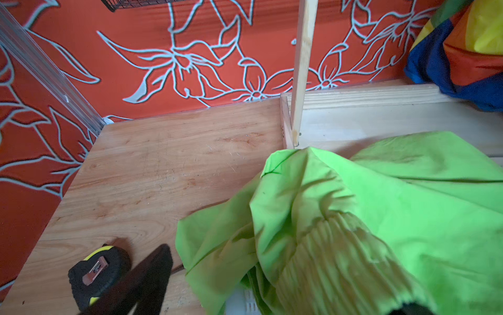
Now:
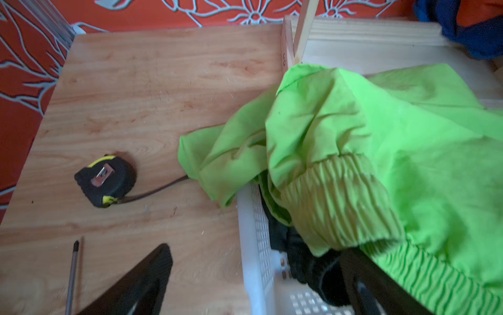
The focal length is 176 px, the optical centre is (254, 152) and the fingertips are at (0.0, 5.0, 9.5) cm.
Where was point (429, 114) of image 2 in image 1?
[435, 194]
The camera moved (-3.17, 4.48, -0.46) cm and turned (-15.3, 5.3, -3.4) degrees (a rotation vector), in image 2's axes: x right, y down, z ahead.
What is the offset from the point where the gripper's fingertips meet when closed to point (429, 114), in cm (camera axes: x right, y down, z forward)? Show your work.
In image 1: (435, 194)
Lens distortion: small, but non-square pixels can throw off triangulation
Estimated depth: about 18.5 cm
Right of the camera: about 18.4 cm
Down from the camera: about -3.7 cm
From the fingertips = (right, down, depth) - fingertips = (18.4, -3.7, 18.5) - (0.0, 5.0, 9.5) = (18.4, -8.7, 9.0) cm
Between the fingers? no
